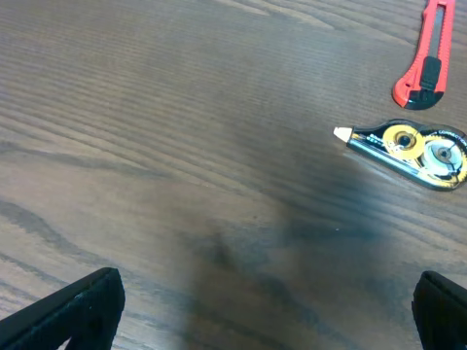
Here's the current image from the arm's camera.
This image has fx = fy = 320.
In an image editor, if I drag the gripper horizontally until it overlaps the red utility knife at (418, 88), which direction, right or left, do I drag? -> right
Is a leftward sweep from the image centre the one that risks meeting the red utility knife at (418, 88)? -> no
